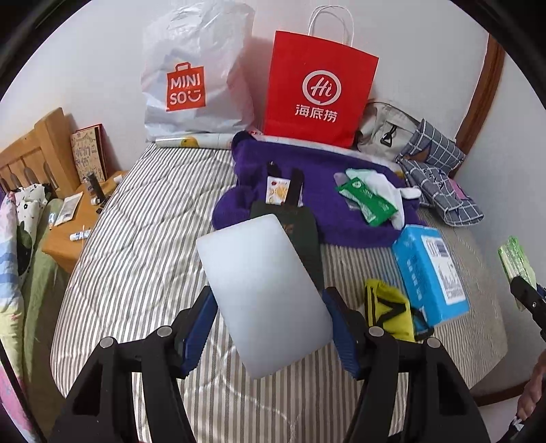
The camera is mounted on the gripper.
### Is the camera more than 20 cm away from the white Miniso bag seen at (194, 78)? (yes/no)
Yes.

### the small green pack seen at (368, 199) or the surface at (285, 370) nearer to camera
surface at (285, 370)

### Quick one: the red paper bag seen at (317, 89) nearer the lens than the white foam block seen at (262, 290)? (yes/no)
No.

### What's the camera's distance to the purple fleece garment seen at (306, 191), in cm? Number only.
35.7

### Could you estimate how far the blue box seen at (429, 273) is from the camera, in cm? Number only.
22.0

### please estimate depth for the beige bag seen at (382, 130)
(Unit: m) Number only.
0.435

